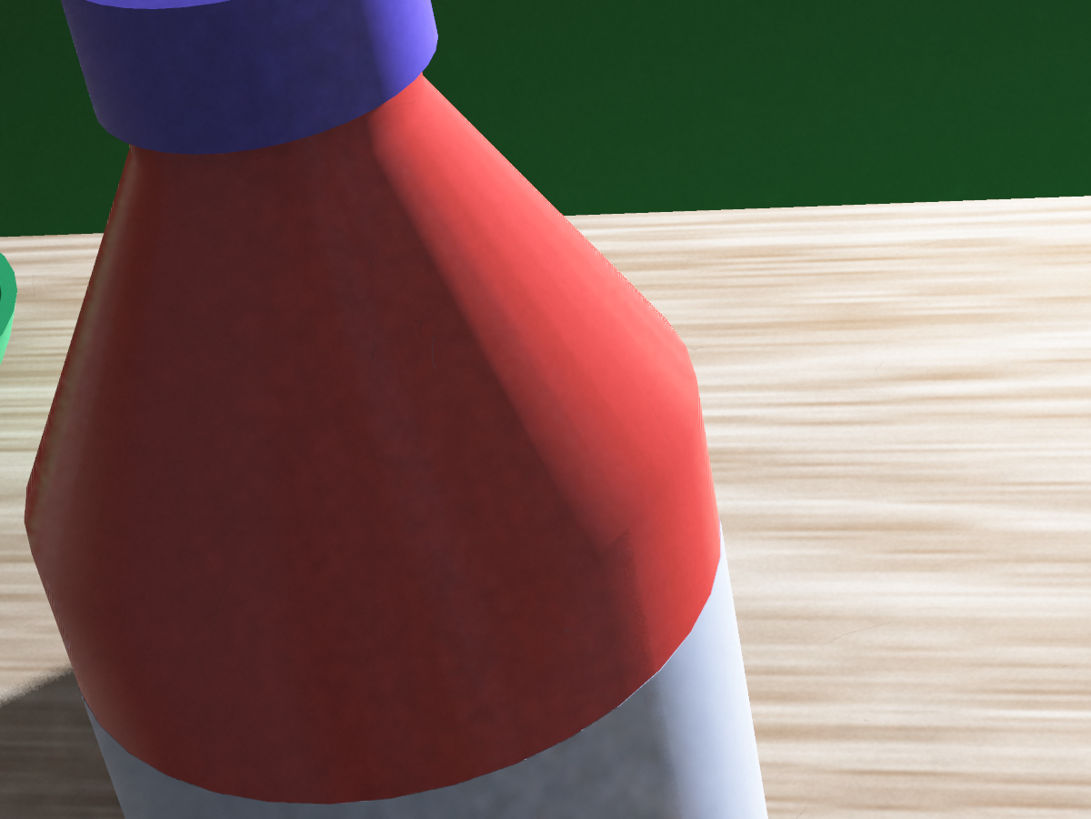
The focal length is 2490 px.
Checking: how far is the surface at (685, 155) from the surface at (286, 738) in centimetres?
266.9
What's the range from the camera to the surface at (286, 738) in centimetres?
21.4
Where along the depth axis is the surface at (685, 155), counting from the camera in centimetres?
285.8
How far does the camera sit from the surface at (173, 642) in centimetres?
21.2
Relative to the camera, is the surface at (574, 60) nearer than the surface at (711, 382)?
No
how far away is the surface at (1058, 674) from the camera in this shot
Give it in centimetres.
36.6
